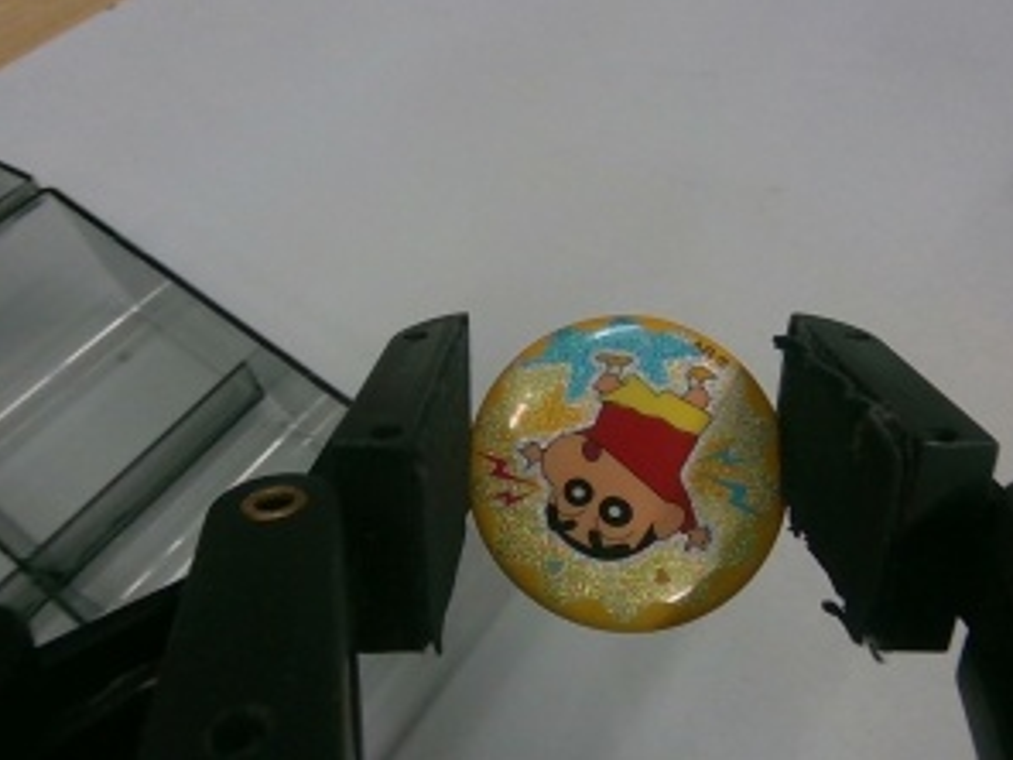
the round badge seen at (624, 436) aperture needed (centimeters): 3.6
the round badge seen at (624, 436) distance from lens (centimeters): 9.0
